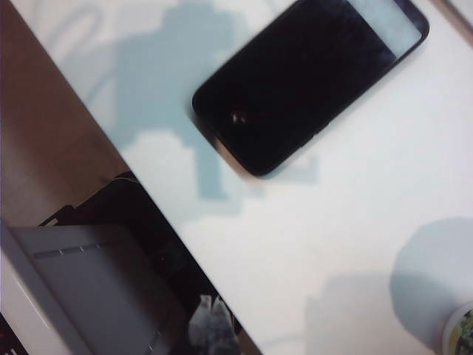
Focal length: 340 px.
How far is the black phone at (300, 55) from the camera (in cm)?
24.5
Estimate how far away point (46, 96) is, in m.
1.09
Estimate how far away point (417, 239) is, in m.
0.24
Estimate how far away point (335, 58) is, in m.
0.24
